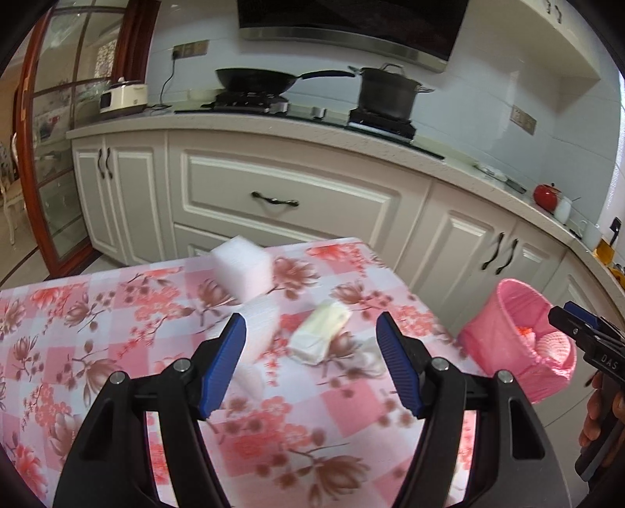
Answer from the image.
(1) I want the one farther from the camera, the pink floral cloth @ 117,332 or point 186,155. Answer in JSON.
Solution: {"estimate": "point 186,155"}
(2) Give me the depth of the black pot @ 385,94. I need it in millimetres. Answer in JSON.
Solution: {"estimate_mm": 588}
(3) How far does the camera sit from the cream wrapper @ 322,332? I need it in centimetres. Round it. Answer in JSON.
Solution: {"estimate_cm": 26}
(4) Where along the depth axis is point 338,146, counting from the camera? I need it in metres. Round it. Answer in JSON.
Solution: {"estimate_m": 0.48}
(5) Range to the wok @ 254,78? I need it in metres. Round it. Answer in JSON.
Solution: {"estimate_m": 0.61}
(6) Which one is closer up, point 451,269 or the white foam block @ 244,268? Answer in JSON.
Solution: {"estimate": "white foam block @ 244,268"}
